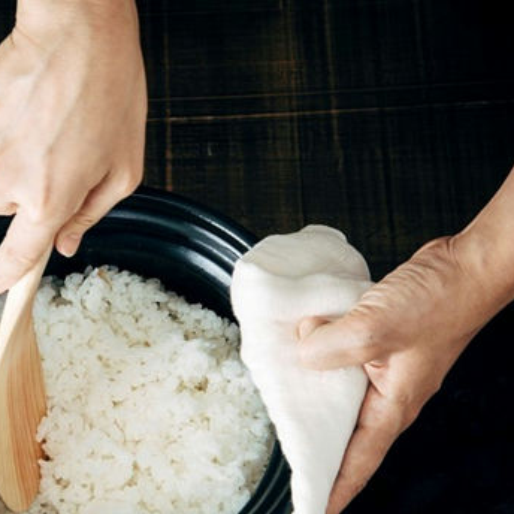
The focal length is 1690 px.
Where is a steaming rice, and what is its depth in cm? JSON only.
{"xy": [112, 423], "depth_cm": 97.5}
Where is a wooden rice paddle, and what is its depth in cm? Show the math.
Pixel: (17, 398)
Opposite edges: (14, 511), (50, 248)
Size in the image = √((50 − 14)² + (511 − 248)²) = 265 px
Physical size ≈ 14.7 cm
Distance from the camera = focal length × physical size / size in the image = 1690 × 14.7 / 265 = 93.7 cm
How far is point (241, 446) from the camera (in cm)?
95.9
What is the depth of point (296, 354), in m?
0.912
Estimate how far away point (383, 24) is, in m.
1.164
